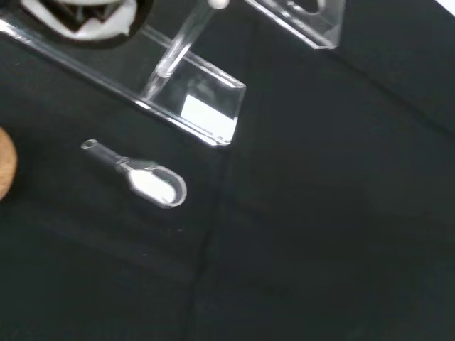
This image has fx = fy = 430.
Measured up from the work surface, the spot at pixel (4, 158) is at 3 cm.
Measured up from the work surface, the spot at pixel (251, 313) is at 0 cm.
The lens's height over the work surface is 39 cm.
